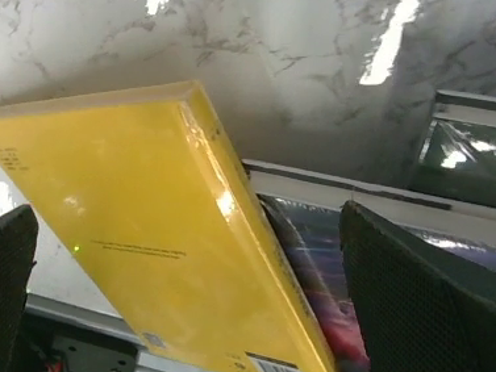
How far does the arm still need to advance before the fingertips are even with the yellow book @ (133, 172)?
To be level with the yellow book, the gripper must still advance 5.4 centimetres.
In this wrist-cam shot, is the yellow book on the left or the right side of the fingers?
The lateral correction needed for the yellow book is to the left.
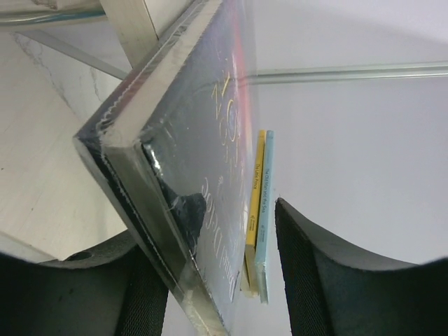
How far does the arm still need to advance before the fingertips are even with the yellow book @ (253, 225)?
To be level with the yellow book @ (253, 225), the gripper must still advance 7.6 centimetres.
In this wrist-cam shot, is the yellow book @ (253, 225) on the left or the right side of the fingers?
The lateral correction needed for the yellow book @ (253, 225) is to the right.
